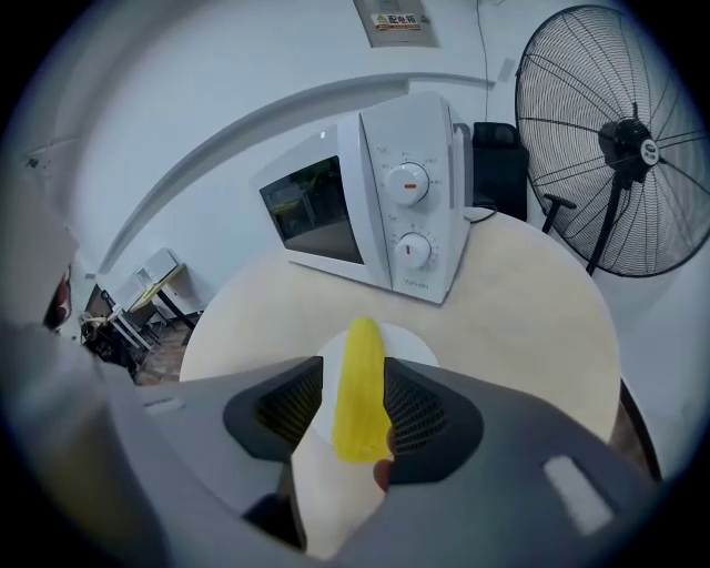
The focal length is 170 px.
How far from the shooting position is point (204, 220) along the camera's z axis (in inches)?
45.54

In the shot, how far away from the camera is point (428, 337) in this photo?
202 millimetres

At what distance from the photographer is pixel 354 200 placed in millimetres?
186

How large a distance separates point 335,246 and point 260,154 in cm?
121.7

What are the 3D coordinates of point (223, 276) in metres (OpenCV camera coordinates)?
(-1.379, -0.027, 1.508)

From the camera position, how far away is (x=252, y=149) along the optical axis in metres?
0.899

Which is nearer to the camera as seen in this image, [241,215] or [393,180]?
[393,180]

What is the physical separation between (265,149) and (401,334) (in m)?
1.385

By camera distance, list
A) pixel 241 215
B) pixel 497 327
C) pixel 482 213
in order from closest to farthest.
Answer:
pixel 497 327, pixel 482 213, pixel 241 215

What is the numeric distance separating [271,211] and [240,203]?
1.121 metres

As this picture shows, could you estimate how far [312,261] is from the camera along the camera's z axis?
382 millimetres

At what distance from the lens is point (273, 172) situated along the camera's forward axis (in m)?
0.268

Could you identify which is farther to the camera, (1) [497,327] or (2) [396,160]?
(1) [497,327]

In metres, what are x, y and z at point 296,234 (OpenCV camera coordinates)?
(-0.130, -0.101, 0.360)

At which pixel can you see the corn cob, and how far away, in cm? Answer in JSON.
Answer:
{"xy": [362, 388], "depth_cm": 14.2}

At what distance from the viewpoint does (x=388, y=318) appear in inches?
9.59

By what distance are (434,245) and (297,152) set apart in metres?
0.229

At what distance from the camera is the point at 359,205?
0.185 meters
